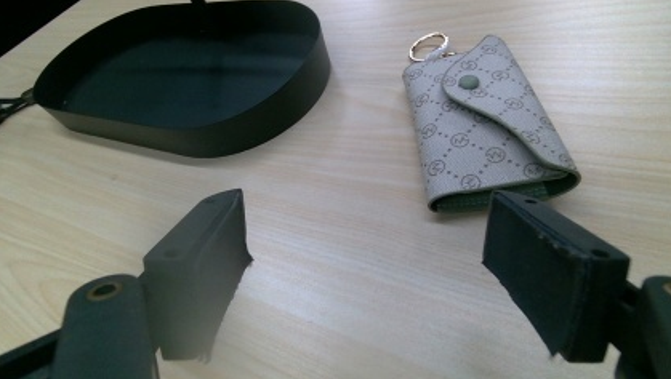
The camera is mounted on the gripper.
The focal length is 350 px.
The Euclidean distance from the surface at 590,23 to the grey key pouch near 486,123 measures one hundred thirty-six millimetres.
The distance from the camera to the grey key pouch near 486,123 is one hundred seventy-one millimetres.
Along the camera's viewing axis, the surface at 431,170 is one hundred seventy millimetres out.
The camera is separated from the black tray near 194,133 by two hundred twenty-two millimetres.
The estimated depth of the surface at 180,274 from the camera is sixty-six millimetres.
